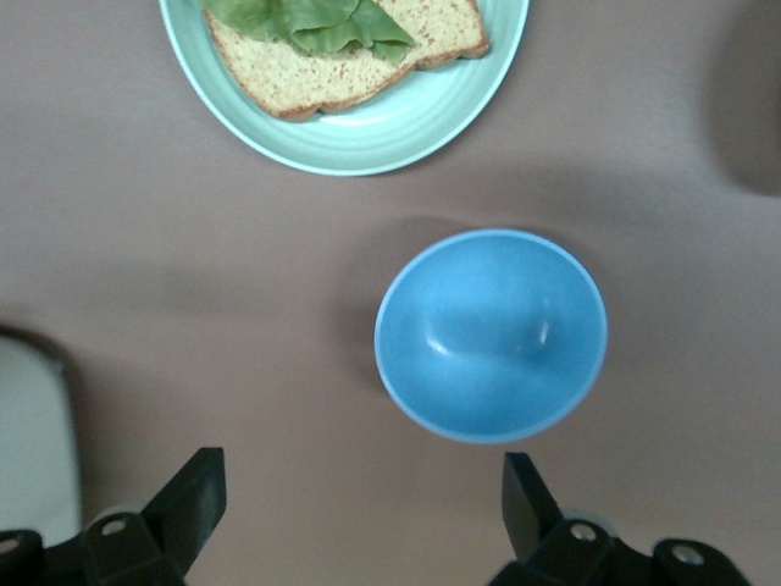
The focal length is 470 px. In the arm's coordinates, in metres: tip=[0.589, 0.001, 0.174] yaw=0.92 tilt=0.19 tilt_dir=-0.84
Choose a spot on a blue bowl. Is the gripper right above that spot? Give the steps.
Blue bowl: at (492, 329)
Going straight down, the gripper lands at: (384, 344)
Offset right in the image ≈ 0.072 m
Offset up in the image ≈ -0.007 m (measured parallel to the ground, though from here the point appears above the landing spot)
Image right, in the arm's axes = (cos(yaw), sin(yaw)) = (cos(0.92), sin(0.92)) = (0.606, 0.796)
Image up, in the arm's axes = (-sin(yaw), cos(yaw)) = (-0.796, 0.606)
Move = offset right * image right + offset up * image up = 0.072 * (0.606, 0.796) + (-0.007) * (-0.796, 0.606) = (0.049, 0.053) m
Target = tip + move = (0.589, 0.001) + (0.049, 0.053) = (0.638, 0.054) m
Distance to move = sqrt(0.049^2 + 0.053^2) = 0.072 m
Lined up (within 0.02 m)? 0.072 >= 0.02, so no
